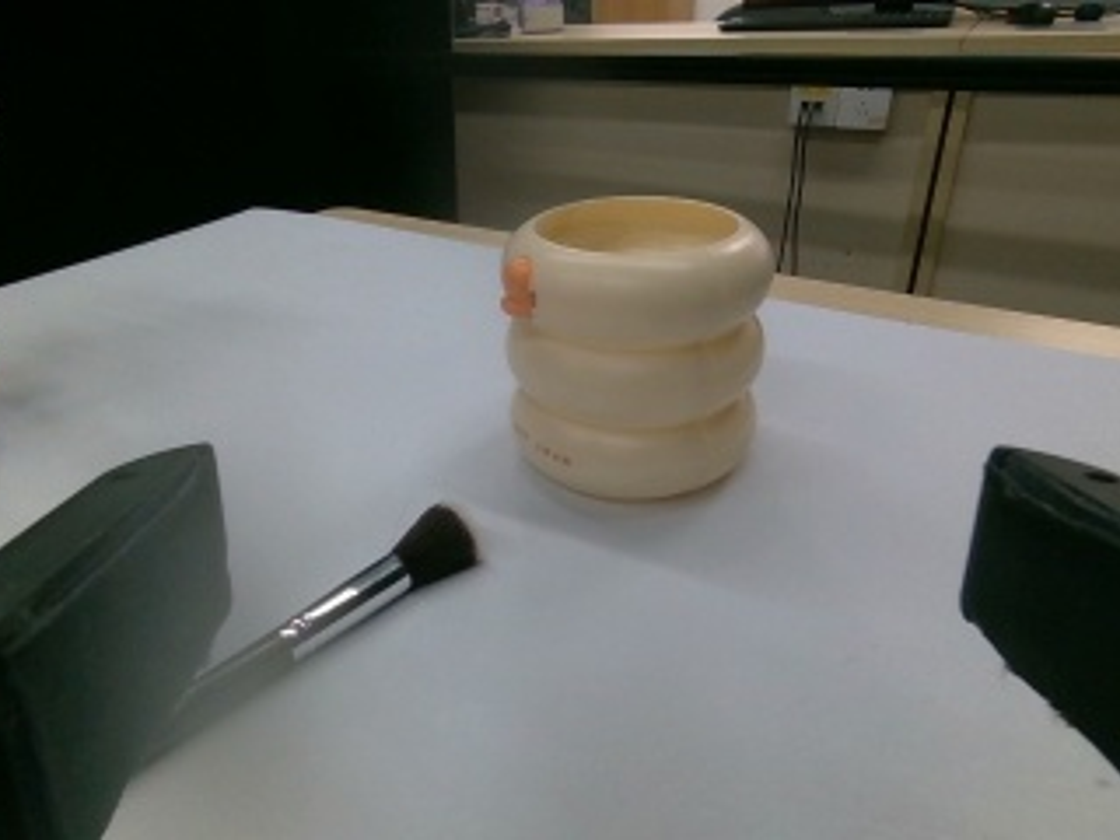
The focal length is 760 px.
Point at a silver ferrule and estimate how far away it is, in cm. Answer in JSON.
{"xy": [383, 582], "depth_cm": 25.2}
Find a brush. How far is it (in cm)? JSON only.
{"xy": [435, 551], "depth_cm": 26.2}
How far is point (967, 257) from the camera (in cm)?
139.4
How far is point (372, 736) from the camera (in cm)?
21.0
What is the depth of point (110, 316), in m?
0.51
